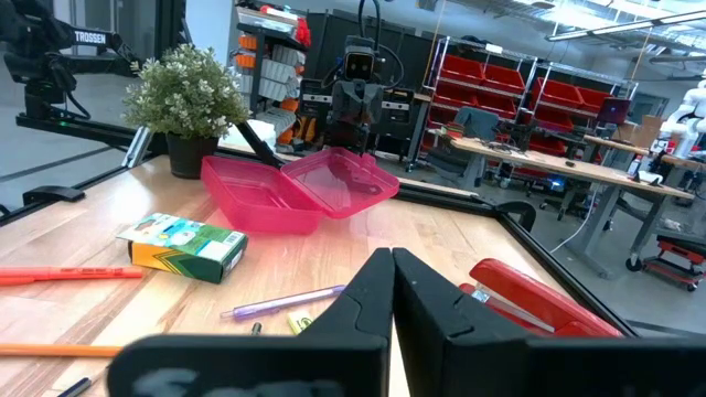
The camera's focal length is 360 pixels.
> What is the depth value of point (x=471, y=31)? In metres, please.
4.34 m
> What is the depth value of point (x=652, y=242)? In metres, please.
2.96 m
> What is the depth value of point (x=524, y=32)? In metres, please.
4.35 m
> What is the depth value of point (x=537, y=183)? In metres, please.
4.32 m
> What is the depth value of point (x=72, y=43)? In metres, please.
0.71 m
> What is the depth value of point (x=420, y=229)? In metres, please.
0.63 m
